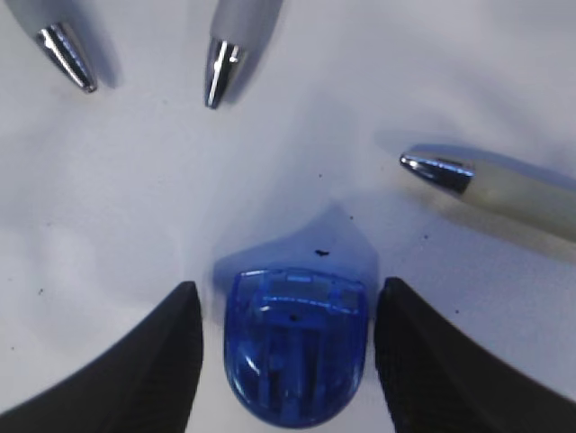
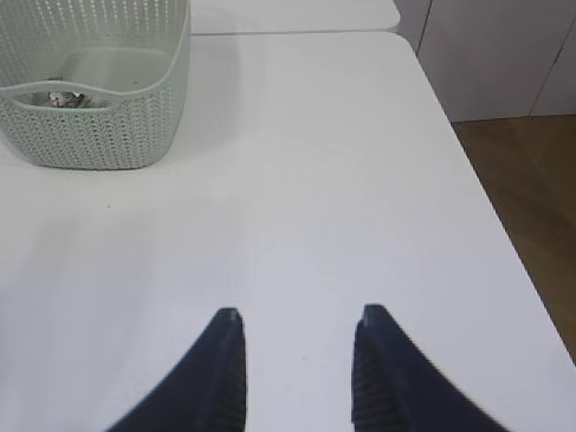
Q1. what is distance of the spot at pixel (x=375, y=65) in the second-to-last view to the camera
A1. Close to 11.0 cm.

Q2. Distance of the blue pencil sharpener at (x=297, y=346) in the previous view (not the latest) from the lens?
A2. Roughly 11.3 cm from the viewpoint.

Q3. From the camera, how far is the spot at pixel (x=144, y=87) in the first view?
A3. About 11.6 cm from the camera.

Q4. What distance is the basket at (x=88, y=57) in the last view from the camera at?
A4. 59.4 cm.

